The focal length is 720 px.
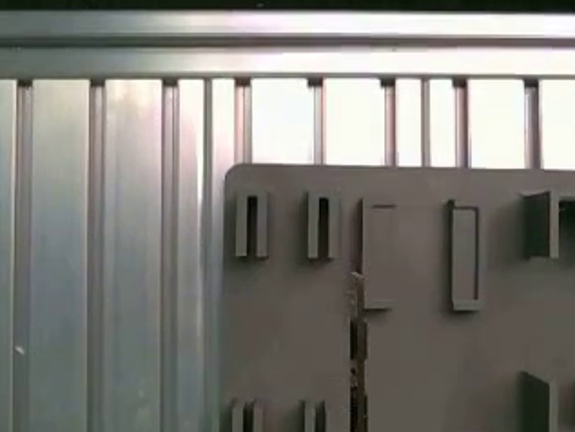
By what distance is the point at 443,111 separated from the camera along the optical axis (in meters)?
0.390

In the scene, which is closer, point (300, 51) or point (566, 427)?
point (566, 427)

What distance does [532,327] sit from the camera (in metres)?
0.377

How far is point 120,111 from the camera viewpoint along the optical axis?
0.391m

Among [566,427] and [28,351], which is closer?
[566,427]

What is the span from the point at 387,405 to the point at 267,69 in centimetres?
19.1

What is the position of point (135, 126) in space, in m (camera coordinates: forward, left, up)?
(0.391, 0.082, 0.048)

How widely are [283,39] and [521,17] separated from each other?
5.16 inches

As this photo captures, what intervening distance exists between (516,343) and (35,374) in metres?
0.256

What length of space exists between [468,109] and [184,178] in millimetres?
159

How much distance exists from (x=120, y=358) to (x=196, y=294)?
53mm

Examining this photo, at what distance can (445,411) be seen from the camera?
37.5 centimetres

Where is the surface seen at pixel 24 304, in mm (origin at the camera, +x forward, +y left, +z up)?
(387, 140, -47)

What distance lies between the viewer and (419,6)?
3.889 ft

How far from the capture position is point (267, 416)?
37.6 centimetres

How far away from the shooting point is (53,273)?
1.270ft

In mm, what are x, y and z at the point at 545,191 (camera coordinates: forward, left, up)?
(348, -126, 12)

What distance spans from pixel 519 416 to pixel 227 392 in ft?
0.508

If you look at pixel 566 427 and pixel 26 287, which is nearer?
pixel 566 427

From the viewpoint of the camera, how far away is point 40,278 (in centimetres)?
38.7

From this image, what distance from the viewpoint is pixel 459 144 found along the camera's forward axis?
39.0 centimetres
